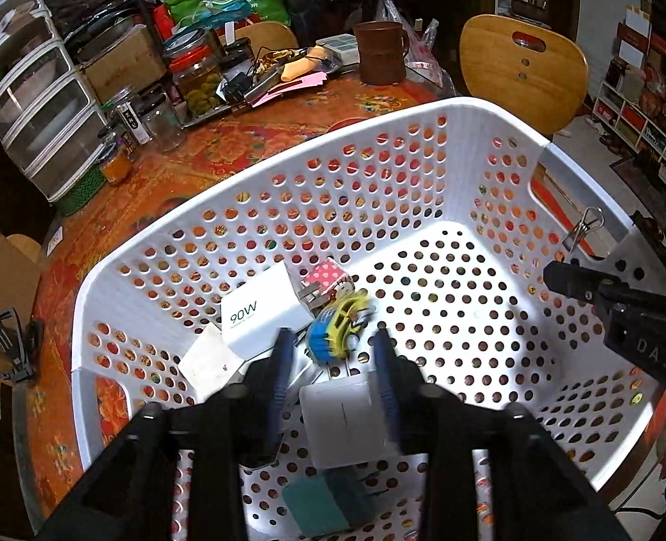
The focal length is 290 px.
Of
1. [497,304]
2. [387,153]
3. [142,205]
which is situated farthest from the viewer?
[142,205]

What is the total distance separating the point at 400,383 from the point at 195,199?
14.0 centimetres

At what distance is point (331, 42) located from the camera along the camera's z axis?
1.754 feet

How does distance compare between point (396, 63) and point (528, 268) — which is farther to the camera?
point (396, 63)

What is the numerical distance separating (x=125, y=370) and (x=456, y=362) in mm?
230

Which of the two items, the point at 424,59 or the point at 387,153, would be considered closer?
the point at 387,153

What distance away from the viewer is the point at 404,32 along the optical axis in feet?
1.26

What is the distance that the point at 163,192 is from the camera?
1.259ft

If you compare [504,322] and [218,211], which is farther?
[504,322]

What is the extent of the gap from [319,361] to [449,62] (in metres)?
0.98

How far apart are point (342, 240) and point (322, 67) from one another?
17.64 inches

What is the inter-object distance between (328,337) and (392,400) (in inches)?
4.34

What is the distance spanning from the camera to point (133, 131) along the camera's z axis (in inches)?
17.70

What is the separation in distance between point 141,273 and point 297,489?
169 millimetres

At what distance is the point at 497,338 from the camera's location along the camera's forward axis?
0.19 metres

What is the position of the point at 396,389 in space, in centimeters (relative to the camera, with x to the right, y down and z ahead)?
(1.9, 3.5, 7.8)

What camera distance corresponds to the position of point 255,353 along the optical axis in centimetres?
18.4

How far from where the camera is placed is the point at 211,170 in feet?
1.25

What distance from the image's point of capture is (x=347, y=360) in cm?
20.0

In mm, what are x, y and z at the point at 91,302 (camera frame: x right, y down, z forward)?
(-150, 22, 131)

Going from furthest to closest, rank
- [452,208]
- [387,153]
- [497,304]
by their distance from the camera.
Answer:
[452,208]
[497,304]
[387,153]

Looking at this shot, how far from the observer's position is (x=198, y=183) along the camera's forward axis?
0.37 m

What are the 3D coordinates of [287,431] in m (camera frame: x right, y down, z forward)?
(-0.032, 0.116, 0.181)
